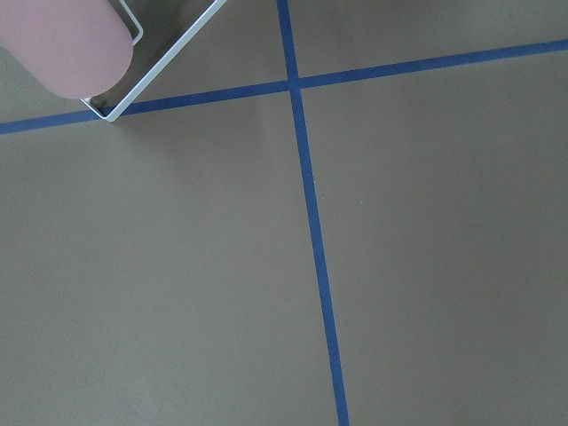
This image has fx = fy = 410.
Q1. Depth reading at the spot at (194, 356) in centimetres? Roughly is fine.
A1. I'd say 38 centimetres.

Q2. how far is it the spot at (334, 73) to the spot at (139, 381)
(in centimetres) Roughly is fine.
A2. About 34 centimetres, straight-line.

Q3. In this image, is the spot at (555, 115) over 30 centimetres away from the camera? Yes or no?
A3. Yes.

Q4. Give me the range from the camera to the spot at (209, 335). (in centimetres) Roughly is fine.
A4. About 38 centimetres from the camera.

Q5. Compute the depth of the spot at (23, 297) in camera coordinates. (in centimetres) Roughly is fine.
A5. Roughly 38 centimetres from the viewpoint.

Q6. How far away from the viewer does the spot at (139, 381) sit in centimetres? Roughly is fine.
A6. 38 centimetres or so.

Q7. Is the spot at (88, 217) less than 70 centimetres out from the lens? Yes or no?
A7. Yes.

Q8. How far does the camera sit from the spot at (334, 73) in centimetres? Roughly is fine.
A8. The spot at (334, 73) sits about 37 centimetres away.

